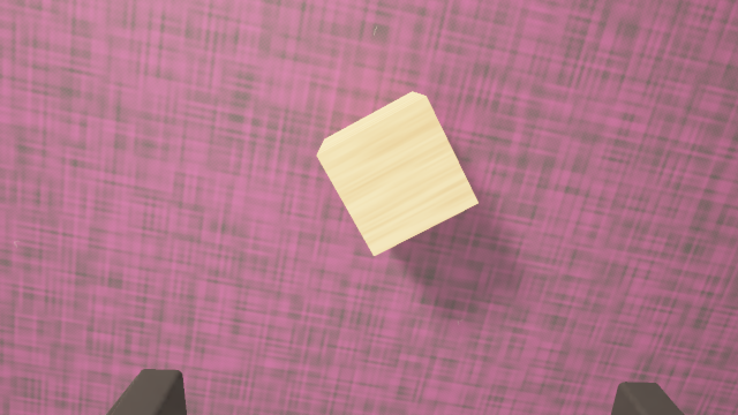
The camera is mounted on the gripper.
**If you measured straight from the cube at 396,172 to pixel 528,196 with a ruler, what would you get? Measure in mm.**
106 millimeters

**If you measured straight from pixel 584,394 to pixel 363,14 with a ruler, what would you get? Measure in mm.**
285 millimeters

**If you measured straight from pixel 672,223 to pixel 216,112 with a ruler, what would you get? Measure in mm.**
282 millimeters

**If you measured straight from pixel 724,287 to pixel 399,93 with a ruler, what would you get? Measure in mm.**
244 millimeters

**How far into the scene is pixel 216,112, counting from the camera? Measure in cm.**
27.4 centimeters

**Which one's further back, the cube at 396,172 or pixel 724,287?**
pixel 724,287

